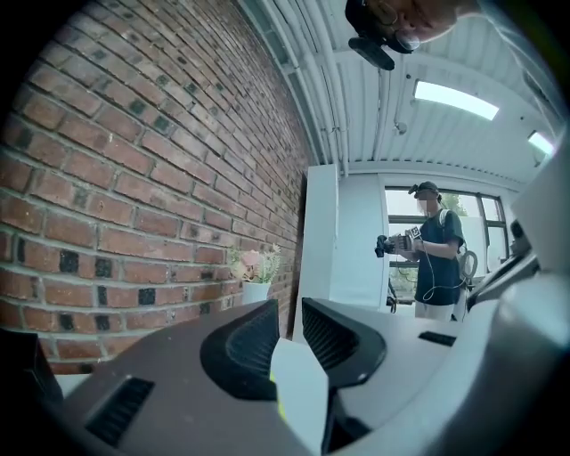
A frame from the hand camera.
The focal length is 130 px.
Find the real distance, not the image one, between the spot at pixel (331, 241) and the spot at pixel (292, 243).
30 cm
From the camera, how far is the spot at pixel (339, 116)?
111 cm
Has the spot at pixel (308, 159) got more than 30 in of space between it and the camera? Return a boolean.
True
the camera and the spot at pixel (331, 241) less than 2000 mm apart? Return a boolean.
True
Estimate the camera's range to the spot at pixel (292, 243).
103 cm
